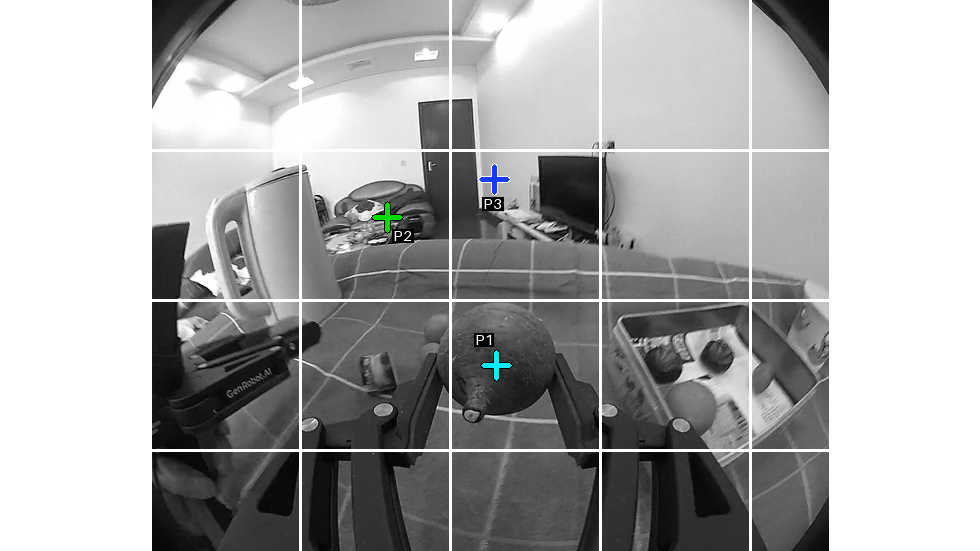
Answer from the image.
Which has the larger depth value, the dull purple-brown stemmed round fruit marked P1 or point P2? The farther one is point P2.
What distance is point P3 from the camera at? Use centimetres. About 353 cm from the camera.
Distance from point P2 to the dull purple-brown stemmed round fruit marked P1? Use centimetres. The distance is about 327 cm.
